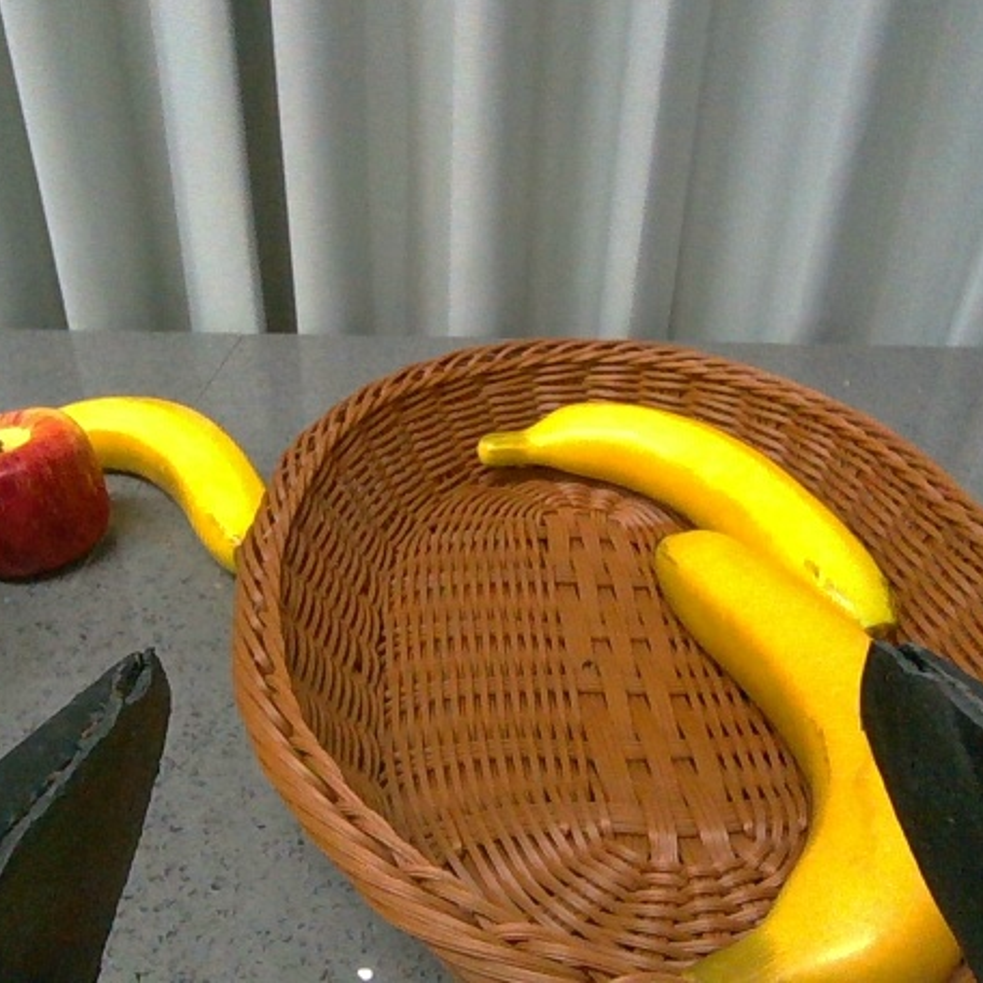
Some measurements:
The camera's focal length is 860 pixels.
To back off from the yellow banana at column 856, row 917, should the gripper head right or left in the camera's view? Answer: Left
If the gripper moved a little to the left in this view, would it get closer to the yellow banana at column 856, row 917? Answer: No
